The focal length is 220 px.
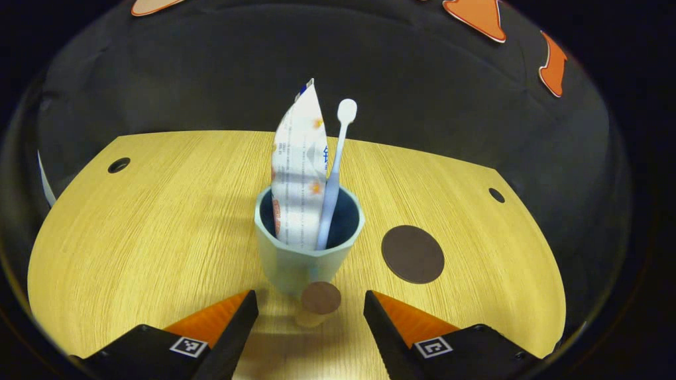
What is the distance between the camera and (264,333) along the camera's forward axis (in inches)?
5.47

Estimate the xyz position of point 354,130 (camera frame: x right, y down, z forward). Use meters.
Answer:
(0.036, -0.141, 0.426)

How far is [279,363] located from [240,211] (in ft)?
0.67

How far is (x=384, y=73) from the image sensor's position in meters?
0.33

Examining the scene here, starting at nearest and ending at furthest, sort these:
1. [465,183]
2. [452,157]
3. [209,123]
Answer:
[209,123] < [465,183] < [452,157]

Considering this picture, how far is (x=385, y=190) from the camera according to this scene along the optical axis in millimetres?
335

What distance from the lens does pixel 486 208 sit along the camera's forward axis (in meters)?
0.37

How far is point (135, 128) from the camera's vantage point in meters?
0.31

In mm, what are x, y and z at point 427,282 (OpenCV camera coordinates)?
(111, 121, 215)

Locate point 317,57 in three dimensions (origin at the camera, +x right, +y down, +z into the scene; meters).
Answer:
(-0.024, -0.253, 0.291)

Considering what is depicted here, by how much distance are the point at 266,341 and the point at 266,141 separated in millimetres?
364

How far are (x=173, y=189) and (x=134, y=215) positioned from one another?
0.08 metres

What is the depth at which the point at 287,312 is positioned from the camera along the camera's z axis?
0.532 feet

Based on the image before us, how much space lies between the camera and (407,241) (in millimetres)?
258

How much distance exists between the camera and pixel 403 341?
0.248 feet

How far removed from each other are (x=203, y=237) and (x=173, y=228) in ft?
0.15

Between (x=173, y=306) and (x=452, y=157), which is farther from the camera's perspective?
(x=452, y=157)

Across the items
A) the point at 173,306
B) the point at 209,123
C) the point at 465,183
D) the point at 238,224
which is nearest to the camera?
the point at 173,306

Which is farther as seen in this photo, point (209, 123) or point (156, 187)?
point (209, 123)

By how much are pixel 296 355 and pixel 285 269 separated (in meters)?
0.10

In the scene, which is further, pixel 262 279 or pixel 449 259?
pixel 449 259

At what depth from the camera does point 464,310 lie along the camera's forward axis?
189 mm

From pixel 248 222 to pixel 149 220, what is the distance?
14.1cm
